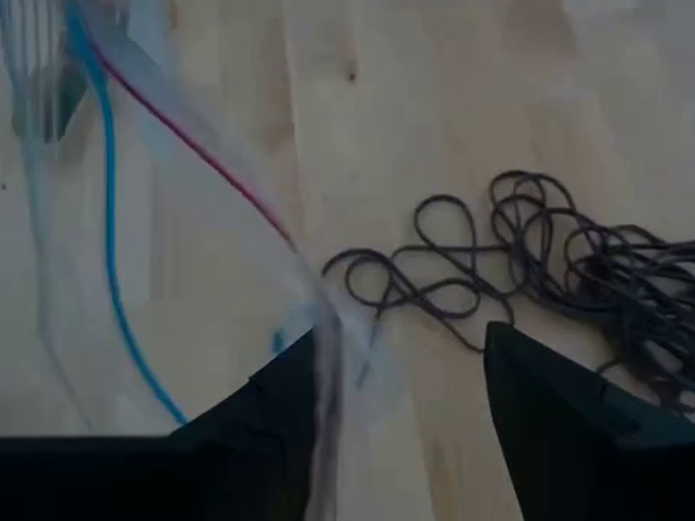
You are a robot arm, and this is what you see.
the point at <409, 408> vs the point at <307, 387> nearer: the point at <307, 387>
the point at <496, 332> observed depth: 97 mm
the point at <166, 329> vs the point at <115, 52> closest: the point at <166, 329>
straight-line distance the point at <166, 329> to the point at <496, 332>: 195 mm
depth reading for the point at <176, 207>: 272 mm
